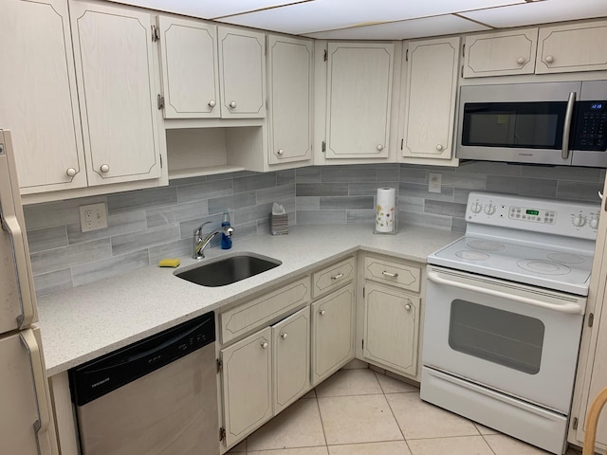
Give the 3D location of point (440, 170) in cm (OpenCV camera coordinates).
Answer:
(85, -36, 296)

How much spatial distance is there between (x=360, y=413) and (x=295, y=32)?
2.04m

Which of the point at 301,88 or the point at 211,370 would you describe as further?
the point at 301,88

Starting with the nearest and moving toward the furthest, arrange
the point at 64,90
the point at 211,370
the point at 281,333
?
1. the point at 64,90
2. the point at 211,370
3. the point at 281,333

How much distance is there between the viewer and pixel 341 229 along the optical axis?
118 inches

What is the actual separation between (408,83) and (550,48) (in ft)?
2.36

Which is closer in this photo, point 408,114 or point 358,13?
point 358,13

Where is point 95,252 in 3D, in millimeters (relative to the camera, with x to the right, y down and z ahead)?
(-925, 112, 2109)

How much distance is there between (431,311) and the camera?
8.18ft

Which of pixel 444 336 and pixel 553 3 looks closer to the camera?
pixel 553 3

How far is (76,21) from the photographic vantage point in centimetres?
161

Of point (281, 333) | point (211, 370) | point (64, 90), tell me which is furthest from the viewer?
point (281, 333)

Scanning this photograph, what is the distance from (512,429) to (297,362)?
1.12 metres

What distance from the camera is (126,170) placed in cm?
186

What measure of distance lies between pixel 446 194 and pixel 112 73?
80.4 inches

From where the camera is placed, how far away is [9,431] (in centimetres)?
127

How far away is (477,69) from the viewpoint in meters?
2.40

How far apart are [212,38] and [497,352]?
1999mm

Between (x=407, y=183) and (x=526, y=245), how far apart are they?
0.86m

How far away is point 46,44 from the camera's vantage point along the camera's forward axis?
1.54 metres

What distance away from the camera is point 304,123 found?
8.63 ft

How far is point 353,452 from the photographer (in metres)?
2.30

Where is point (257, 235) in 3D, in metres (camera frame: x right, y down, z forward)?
(-0.28, 0.05, 2.89)
